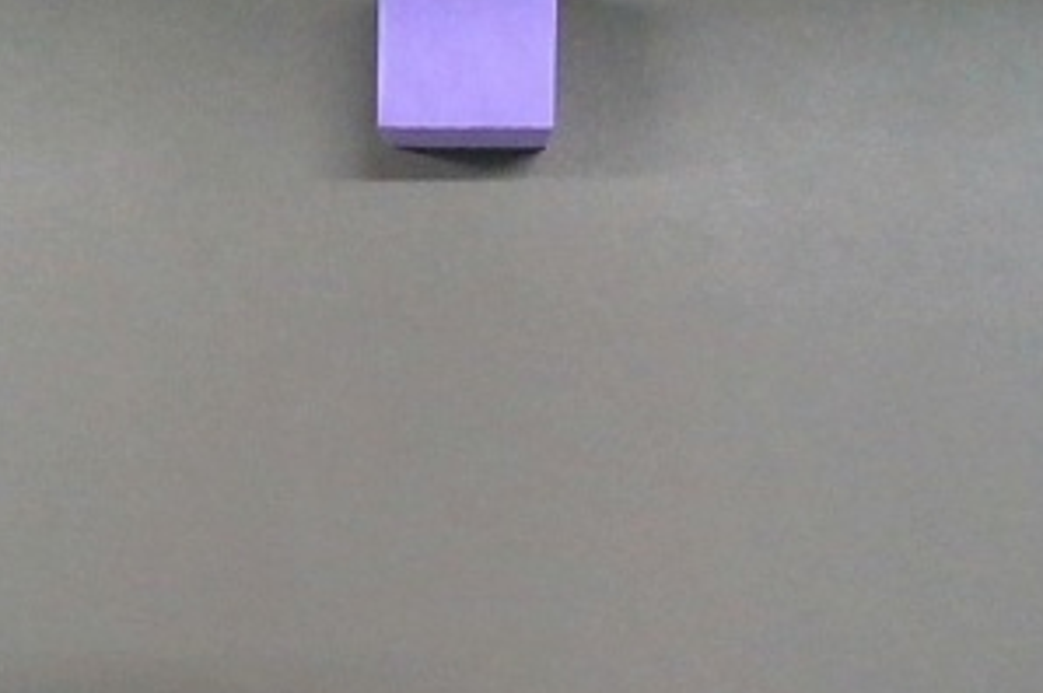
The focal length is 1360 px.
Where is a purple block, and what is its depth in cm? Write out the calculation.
Position in the image: (463, 15)
Endpoints: (379, 49), (554, 49)
Size in the image = 554 - 379 = 175 px
Physical size: about 6.0 cm
Distance from the camera = focal length * physical size / size in the image = 1360 * 6.0 / 175 = 46.6 cm
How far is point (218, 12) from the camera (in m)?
0.521
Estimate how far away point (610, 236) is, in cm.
52.6
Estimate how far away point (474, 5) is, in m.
0.462
